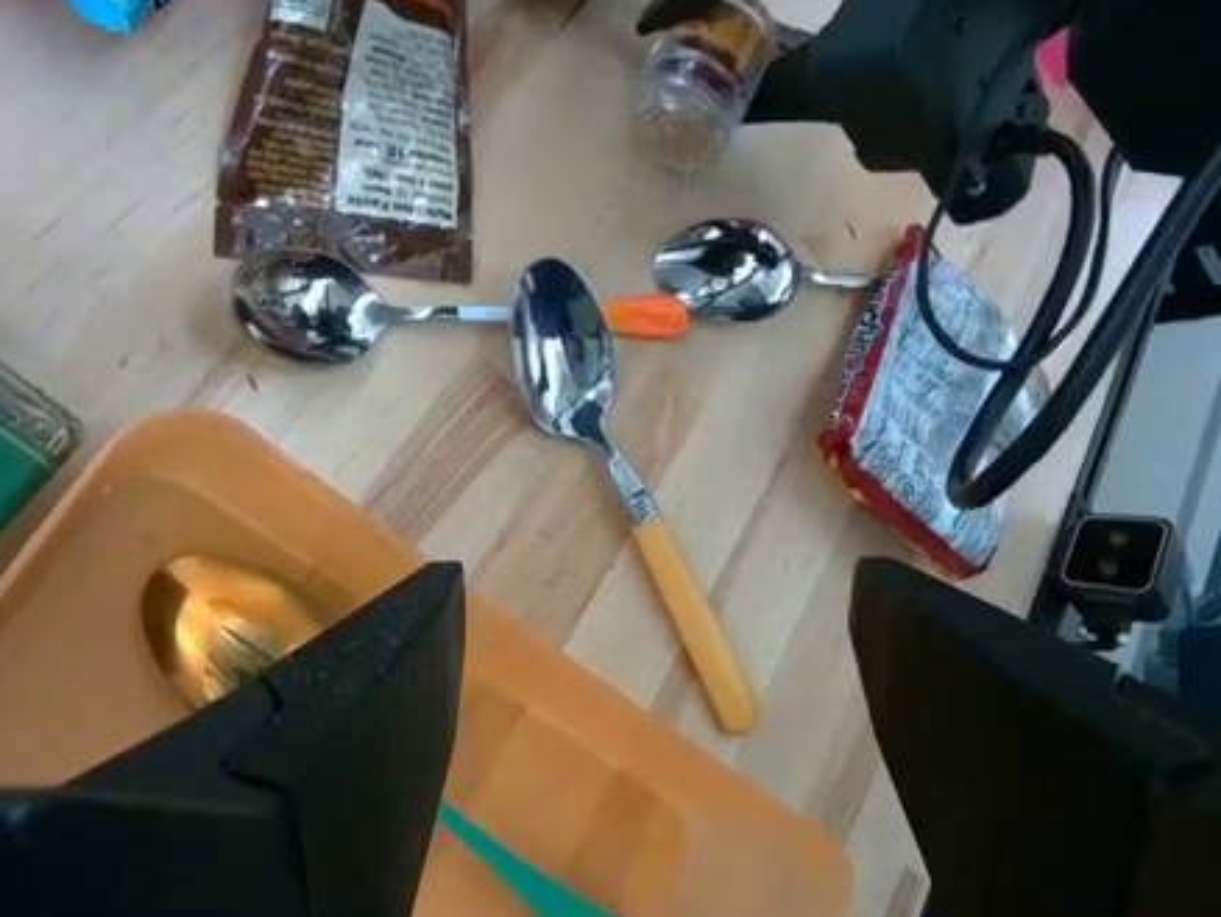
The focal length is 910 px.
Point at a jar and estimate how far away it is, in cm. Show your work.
Pixel: (715, 51)
Edges: (650, 51), (749, 102)
Apparent size = sqrt((749 - 650)^2 + (102 - 51)^2) = 111 px
True size: about 3.9 cm
Depth = focal length * true size / apparent size = 910 * 3.9 / 111 = 32.0 cm
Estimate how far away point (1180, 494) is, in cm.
237.1
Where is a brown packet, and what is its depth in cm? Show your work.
Pixel: (341, 182)
Edges: (235, 104), (466, 104)
Apparent size = 466 - 235 = 231 px
True size: about 7.2 cm
Depth = focal length * true size / apparent size = 910 * 7.2 / 231 = 28.4 cm
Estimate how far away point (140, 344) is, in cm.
24.1
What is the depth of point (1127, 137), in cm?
21.3
